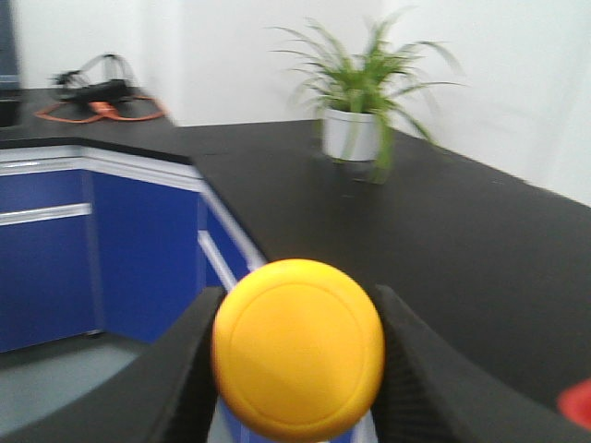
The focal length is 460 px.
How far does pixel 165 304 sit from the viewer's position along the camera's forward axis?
1.46m

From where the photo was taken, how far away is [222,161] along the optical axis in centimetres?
118.5

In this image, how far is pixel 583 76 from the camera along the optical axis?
3.296 feet

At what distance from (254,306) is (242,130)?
4.630ft

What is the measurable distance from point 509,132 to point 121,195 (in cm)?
108.4

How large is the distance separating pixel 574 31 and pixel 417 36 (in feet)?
1.68

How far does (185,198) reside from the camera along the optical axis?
4.171 ft

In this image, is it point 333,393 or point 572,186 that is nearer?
point 333,393

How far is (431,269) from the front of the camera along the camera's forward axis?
0.74m

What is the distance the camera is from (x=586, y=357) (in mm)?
563

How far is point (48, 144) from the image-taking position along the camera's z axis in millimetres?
1266

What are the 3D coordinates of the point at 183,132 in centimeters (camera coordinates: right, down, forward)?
(-34.1, -23.2, 140.9)

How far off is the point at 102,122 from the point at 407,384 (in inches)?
60.29

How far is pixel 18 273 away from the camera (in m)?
1.40

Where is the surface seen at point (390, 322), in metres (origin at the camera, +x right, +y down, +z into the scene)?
(0.020, 0.024, 0.096)

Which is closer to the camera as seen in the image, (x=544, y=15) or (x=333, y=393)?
(x=333, y=393)

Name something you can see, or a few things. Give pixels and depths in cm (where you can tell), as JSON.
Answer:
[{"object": "red blob", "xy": [577, 401], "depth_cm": 44.8}, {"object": "yellow switch", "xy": [297, 349], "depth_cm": 8.7}, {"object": "orange cable", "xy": [110, 113]}, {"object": "potted plant", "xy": [355, 129], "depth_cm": 116.4}]

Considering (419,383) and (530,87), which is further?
(530,87)
